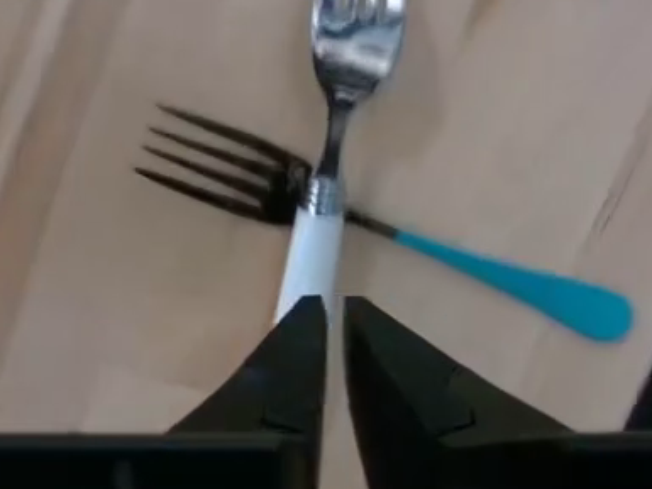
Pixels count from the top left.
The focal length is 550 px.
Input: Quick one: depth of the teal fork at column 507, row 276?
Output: 182 mm
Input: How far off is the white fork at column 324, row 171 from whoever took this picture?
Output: 154 mm
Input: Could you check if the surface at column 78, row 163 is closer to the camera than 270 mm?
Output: yes
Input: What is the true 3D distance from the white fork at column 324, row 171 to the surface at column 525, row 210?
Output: 70 mm
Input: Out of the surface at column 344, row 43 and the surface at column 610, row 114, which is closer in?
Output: the surface at column 344, row 43
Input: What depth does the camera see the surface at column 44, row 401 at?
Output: 149 mm
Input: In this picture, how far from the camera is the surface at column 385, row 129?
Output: 161 mm
